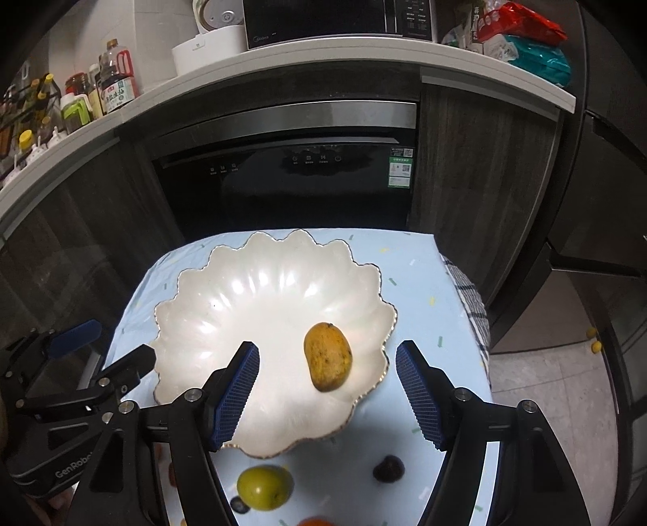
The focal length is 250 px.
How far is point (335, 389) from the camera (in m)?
0.236
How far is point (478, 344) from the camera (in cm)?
26.6
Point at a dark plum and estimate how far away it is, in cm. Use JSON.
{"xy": [388, 468], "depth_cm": 17.2}
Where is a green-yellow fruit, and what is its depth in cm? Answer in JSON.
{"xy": [265, 486], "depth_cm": 15.2}
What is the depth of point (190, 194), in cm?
50.9
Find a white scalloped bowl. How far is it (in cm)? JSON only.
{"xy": [243, 308], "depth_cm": 33.1}
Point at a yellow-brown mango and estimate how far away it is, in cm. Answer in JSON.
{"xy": [328, 356], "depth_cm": 24.0}
